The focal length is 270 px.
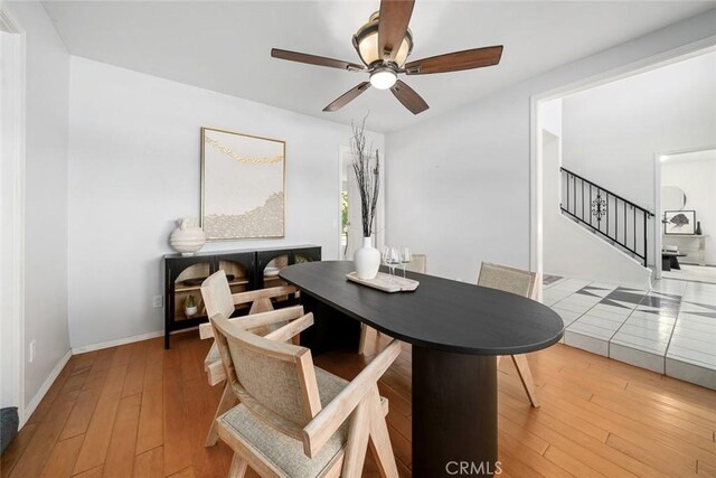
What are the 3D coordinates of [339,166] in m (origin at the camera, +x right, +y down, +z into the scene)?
(-0.27, -1.05, 3.93)

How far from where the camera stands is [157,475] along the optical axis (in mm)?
1204

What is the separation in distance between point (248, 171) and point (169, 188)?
794mm

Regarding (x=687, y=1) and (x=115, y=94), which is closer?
(x=687, y=1)

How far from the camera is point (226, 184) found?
299cm

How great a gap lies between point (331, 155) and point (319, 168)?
0.96 feet

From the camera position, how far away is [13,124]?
1.46 metres

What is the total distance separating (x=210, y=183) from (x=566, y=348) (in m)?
3.78

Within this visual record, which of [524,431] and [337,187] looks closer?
[524,431]

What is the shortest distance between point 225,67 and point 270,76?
391mm

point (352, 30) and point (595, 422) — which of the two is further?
point (352, 30)

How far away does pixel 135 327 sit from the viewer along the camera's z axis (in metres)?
2.60

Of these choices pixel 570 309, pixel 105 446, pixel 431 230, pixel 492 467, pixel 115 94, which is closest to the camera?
pixel 492 467

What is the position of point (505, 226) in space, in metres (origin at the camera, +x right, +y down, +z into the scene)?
(1.61, -0.13, 3.00)

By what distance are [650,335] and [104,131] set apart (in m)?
5.01

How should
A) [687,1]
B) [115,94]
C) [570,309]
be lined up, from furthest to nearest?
1. [570,309]
2. [115,94]
3. [687,1]

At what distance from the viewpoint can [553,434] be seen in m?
1.43

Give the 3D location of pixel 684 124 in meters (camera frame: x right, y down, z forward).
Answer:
(5.07, -1.77, 4.25)

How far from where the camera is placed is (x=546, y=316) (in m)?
1.13

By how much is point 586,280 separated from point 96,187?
6.47m

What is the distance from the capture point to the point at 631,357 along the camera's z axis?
2.11 metres

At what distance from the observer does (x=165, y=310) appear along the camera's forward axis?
8.41 ft

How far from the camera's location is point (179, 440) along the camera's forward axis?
4.60ft
